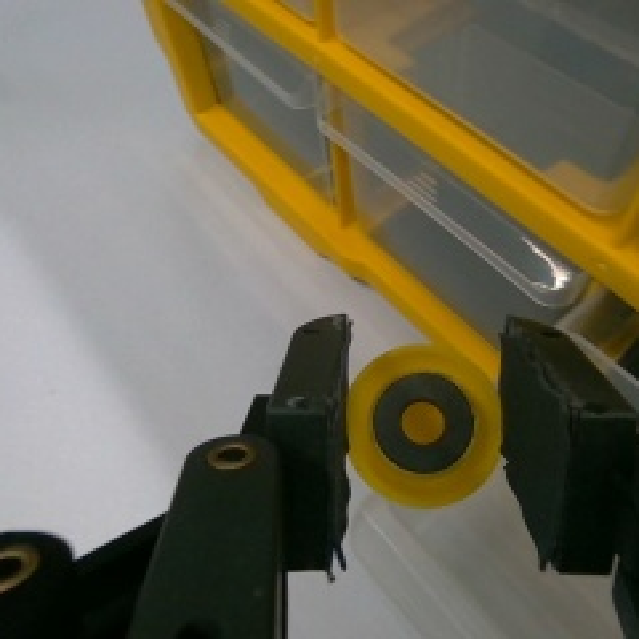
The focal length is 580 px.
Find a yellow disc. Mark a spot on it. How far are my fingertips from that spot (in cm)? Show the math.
Where the fingertips would meet: pixel (412, 353), depth ≈ 11.2 cm
Yellow disc: pixel (435, 488), depth ≈ 8.4 cm
Ahead = object depth - fingertip depth = 8.4 - 11.2 = -2.8 cm
Right of the fingertips ≈ 0.1 cm
Down from the fingertips ≈ 1.8 cm
Straight-line distance = √(ahead² + right² + down²) = √((-2.8)² + 0.1² + 1.8²) = 3.3 cm
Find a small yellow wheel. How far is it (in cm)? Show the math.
Pixel: (424, 406)
Edge pixels: (423, 347), (423, 507)
Span in the image = 507 - 347 = 160 px
Actual span ≈ 2.4 cm
Distance = focal length · actual span / span in the image = 580 · 2.4 / 160 = 8.7 cm
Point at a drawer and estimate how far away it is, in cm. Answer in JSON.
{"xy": [464, 272], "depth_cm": 22.3}
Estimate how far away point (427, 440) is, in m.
0.087
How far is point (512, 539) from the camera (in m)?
0.222
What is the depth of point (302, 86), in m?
0.213
